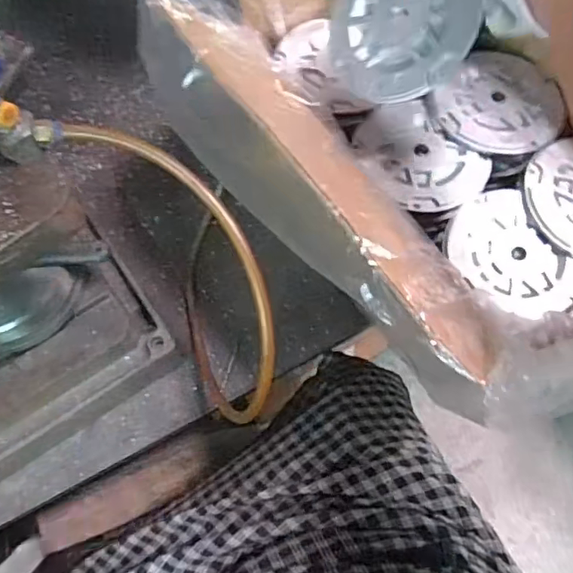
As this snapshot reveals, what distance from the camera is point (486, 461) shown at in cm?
125.2

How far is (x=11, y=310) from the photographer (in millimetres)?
597

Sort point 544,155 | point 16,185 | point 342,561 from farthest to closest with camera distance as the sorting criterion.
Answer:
point 544,155 > point 342,561 > point 16,185

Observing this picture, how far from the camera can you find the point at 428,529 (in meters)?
0.51

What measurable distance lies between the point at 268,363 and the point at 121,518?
0.64 metres

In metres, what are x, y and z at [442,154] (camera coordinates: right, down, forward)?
(0.161, -0.130, 0.581)

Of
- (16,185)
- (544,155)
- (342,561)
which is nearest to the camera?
(16,185)

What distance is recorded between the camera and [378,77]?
51.2 centimetres

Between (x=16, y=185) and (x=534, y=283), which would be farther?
(x=534, y=283)

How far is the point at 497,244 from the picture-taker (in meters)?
0.54

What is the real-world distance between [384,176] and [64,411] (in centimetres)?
44.5

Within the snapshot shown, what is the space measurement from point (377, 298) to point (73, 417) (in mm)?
414

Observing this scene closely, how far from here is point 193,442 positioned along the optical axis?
1.03 m

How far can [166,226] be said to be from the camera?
2.557ft

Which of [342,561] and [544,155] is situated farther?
[544,155]

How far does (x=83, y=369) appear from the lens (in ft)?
2.07

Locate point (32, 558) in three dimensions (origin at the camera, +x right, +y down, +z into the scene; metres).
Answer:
(-0.190, 0.206, 0.399)

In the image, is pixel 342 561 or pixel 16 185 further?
pixel 342 561

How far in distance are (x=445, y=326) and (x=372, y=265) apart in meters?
0.07

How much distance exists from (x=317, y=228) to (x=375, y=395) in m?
0.32

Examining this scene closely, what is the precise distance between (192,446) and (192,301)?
419 mm

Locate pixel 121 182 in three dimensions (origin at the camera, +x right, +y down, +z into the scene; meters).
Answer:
(-0.226, -0.138, 0.781)

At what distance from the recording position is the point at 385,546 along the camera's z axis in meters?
0.50
